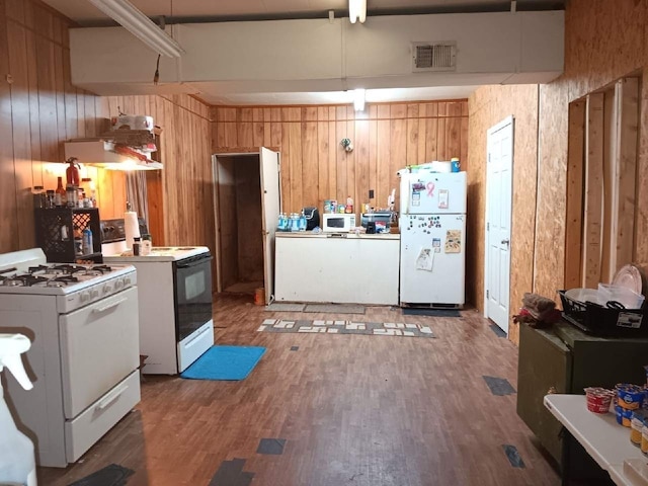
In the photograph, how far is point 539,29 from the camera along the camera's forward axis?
324 centimetres

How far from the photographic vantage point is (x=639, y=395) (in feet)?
5.16

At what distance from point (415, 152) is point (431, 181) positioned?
3.28 ft

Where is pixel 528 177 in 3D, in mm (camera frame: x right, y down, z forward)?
(1752, -561, 3920)

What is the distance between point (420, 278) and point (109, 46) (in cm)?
406

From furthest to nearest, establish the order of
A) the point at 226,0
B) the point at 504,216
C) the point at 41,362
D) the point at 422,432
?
the point at 504,216 > the point at 226,0 > the point at 422,432 > the point at 41,362

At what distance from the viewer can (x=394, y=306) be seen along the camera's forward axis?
5.81 m

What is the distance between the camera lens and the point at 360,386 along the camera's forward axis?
10.9 ft

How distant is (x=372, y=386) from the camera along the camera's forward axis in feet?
10.9

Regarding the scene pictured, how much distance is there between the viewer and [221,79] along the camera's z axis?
3.47m

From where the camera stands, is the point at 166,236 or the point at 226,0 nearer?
the point at 226,0

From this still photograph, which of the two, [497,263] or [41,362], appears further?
[497,263]

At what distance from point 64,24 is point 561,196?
3.84 m

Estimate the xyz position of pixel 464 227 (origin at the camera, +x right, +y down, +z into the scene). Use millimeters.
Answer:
(1698, -190, 5527)

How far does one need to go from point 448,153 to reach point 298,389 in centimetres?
426

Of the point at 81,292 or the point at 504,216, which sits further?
the point at 504,216

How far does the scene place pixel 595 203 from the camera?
2904mm

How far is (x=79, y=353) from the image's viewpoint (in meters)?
2.31

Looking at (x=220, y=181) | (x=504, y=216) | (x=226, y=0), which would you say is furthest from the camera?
(x=220, y=181)

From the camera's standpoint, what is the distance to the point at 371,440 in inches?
101

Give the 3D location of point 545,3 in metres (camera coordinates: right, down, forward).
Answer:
(1.58, -1.71, 3.25)

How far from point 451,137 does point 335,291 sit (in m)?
2.65

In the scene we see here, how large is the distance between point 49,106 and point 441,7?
113 inches
